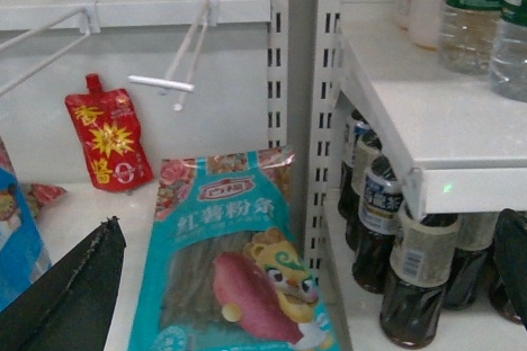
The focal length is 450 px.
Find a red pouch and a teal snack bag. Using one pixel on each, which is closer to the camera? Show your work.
Red pouch: pixel (106, 140), depth ≈ 64.3 cm
Teal snack bag: pixel (233, 296), depth ≈ 44.1 cm
Comparison: 44.1 < 64.3
Answer: teal snack bag
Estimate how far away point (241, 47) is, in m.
0.609
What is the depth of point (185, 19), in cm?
55.8
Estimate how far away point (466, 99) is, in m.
0.375
